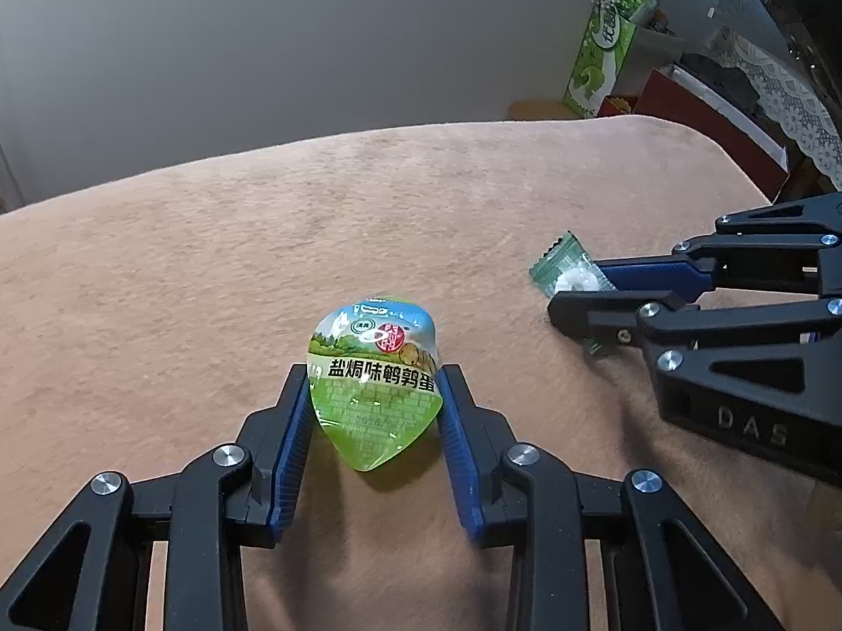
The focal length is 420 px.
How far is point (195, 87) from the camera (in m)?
0.536
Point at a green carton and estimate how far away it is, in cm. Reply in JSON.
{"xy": [604, 52], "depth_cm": 63.4}
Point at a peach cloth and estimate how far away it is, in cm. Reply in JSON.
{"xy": [179, 293], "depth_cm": 14.9}
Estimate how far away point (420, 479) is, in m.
0.116
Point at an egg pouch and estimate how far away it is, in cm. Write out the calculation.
Location: (376, 388)
Opposite edges: (309, 391), (436, 377)
Apparent size = sqrt((436 - 309)^2 + (391 - 377)^2) = 128 px
Actual size: about 3.4 cm
Distance from the camera = focal length * actual size / apparent size = 420 * 3.4 / 128 = 11.2 cm
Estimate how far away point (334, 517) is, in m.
0.107
